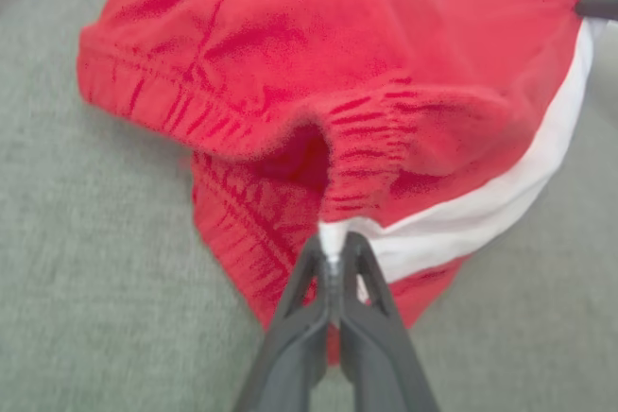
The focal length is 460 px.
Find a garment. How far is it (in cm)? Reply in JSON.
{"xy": [231, 51], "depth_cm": 14.2}
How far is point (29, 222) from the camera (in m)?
0.13
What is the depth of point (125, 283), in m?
0.13
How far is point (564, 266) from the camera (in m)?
0.18
